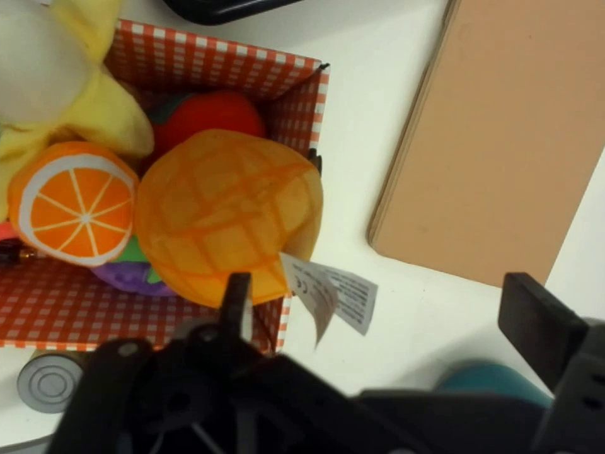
### Depth reading at the spot at x=89, y=99 (mm)?
about 209 millimetres

### Where along the depth axis is the pineapple at pixel x=229, y=215, counting from the camera (mm)?
about 178 millimetres

### Estimate how far the spot at x=89, y=99 lies from the spot at x=326, y=299 in the physical scene. [mm]
about 142 millimetres

### Less than 500 millimetres between the lens and the spot at x=154, y=135?
yep

